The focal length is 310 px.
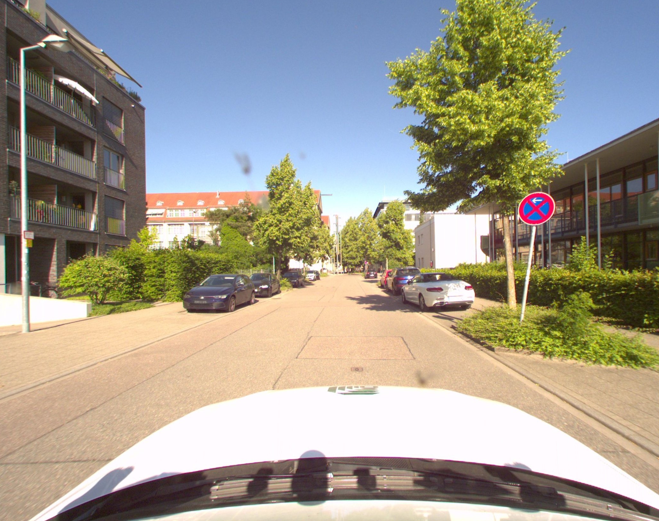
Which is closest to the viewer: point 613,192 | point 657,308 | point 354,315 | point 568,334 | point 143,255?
point 568,334

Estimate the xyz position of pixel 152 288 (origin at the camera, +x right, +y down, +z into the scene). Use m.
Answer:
(-8.76, 1.38, 15.99)

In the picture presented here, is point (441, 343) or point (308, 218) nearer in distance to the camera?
point (441, 343)

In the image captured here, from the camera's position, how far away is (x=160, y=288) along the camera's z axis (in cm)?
1599

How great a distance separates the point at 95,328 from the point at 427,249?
41.2 m

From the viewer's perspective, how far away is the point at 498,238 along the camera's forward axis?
87.9 feet

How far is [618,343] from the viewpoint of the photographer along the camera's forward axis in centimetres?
445

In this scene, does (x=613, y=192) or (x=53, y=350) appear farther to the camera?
(x=613, y=192)

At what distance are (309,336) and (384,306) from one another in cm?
653

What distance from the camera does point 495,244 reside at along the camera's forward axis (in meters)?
27.4

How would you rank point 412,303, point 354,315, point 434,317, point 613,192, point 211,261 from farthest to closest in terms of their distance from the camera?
1. point 613,192
2. point 211,261
3. point 412,303
4. point 354,315
5. point 434,317

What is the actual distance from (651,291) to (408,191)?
562 cm

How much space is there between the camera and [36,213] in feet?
50.8

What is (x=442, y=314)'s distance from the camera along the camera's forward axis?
9994mm

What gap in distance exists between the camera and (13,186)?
1619 centimetres

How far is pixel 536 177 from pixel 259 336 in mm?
6919

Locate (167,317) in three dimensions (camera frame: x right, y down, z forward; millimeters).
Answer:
(-5431, 1930, 10830)

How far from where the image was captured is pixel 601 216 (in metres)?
15.4

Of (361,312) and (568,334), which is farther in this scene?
(361,312)

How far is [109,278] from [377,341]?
1115 cm

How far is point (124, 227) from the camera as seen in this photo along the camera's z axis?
2090 cm

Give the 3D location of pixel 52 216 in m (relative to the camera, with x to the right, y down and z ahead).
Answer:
(-13.48, -2.11, 16.14)

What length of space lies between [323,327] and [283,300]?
366 inches
